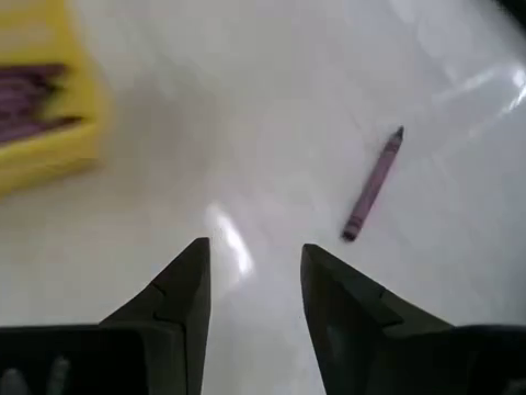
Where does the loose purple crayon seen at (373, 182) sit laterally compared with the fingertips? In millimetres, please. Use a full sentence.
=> The side offset from the fingertips to the loose purple crayon seen at (373, 182) works out to 85 mm to the right.
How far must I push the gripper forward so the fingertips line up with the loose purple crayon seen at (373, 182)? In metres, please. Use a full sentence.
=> The loose purple crayon seen at (373, 182) lies ahead of the gripper tips, along the gripper axis, by 0.124 m.
